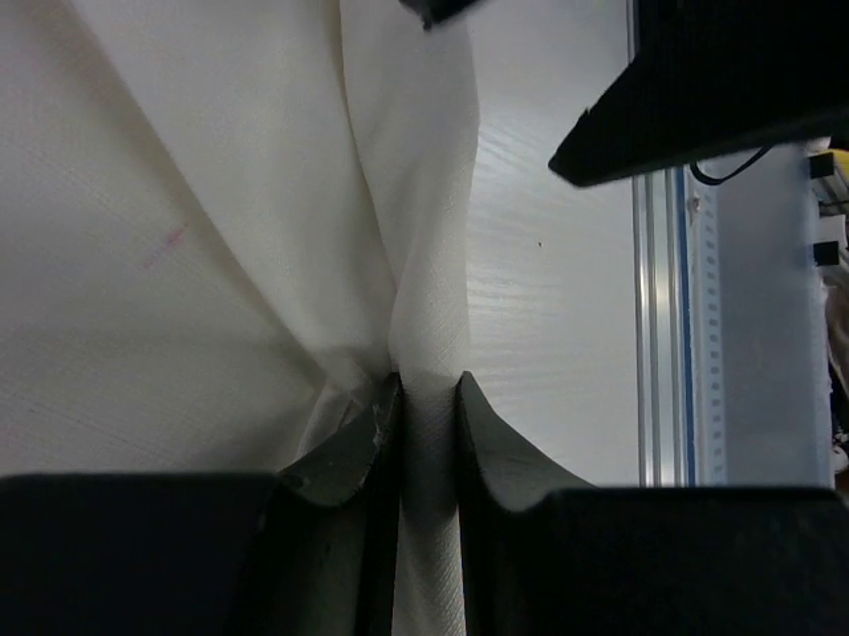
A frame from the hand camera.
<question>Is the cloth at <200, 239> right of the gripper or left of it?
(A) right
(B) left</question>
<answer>B</answer>
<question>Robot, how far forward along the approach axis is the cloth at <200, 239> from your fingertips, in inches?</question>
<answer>0.3 inches.</answer>
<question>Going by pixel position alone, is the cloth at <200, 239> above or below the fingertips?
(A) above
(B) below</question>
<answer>A</answer>
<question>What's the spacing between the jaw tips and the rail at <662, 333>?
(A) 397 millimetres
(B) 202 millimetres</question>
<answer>B</answer>
